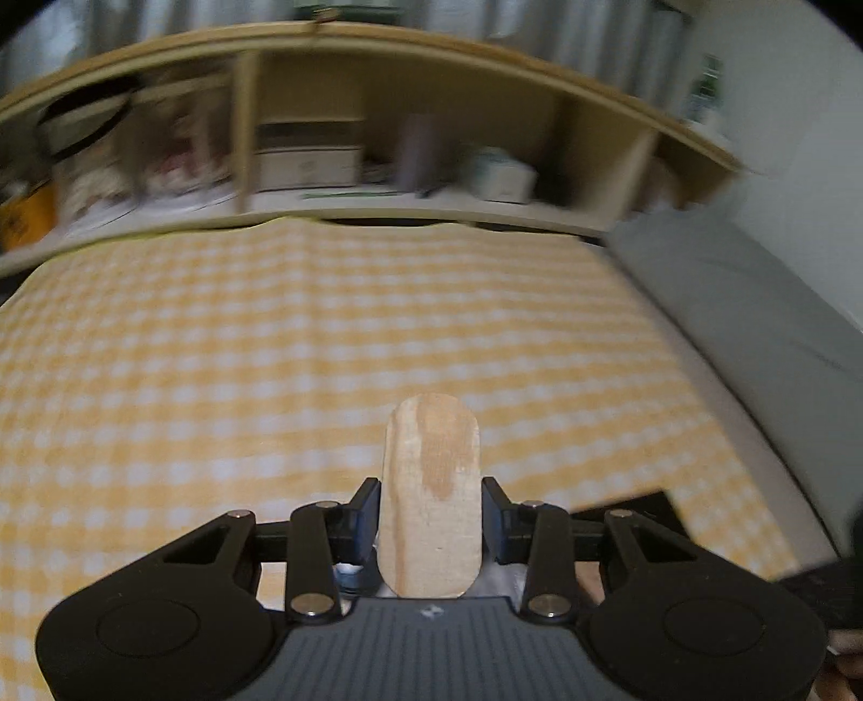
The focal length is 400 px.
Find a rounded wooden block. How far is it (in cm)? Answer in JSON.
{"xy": [430, 496], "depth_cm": 13.7}
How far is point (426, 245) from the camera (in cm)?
54.1
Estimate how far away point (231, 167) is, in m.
0.510
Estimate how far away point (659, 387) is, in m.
0.455
